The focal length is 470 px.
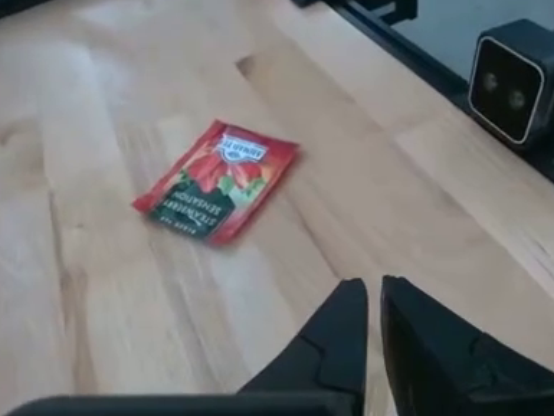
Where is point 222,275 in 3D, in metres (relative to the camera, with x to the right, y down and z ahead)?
(-0.025, 0.032, 0.222)

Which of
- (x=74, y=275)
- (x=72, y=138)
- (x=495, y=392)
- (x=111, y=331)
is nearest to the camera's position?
(x=495, y=392)

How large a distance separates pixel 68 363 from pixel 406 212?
167mm

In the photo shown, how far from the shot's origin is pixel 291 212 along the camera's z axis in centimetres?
23.7

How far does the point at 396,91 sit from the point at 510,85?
8.1cm

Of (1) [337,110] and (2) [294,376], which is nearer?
(2) [294,376]

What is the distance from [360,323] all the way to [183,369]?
137mm

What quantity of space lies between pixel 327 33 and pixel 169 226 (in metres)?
0.190

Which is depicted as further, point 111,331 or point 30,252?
point 30,252

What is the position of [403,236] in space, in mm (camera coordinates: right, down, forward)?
(59, 13, 211)

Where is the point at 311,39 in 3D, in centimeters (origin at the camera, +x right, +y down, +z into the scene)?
(2.6, -12.4, 34.1)

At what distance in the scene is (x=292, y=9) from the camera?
380 millimetres

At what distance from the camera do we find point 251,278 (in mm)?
218

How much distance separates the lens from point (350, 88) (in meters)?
0.292

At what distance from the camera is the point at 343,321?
7.9 centimetres

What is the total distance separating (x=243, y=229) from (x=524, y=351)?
0.451 feet

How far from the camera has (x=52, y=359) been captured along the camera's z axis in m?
0.216

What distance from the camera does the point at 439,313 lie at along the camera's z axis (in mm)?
80

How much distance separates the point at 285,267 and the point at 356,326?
0.140 metres

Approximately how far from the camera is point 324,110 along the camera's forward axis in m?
0.284

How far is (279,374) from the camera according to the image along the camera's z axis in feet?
0.205

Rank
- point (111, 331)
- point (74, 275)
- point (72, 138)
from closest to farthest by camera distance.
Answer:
point (111, 331) < point (74, 275) < point (72, 138)
